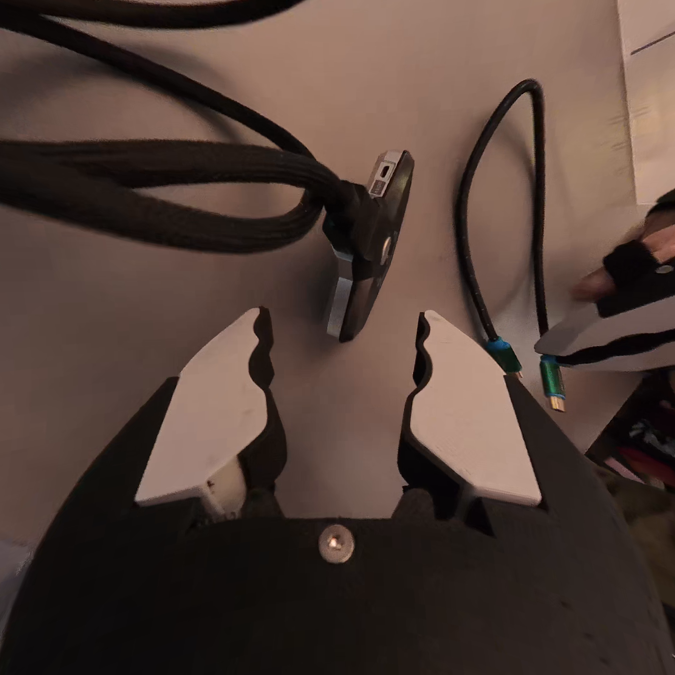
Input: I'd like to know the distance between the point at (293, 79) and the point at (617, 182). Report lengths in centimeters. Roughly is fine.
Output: Somewhere around 32 centimeters.
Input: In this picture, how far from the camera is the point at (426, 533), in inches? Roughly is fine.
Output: Somewhere near 2 inches.
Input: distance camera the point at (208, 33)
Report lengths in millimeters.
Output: Approximately 134 millimeters.
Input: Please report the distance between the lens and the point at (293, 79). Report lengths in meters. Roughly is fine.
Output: About 0.15 meters from the camera.
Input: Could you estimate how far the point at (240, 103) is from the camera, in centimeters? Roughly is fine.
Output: That's 14 centimeters.
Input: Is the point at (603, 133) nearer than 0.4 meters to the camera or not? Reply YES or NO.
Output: YES.
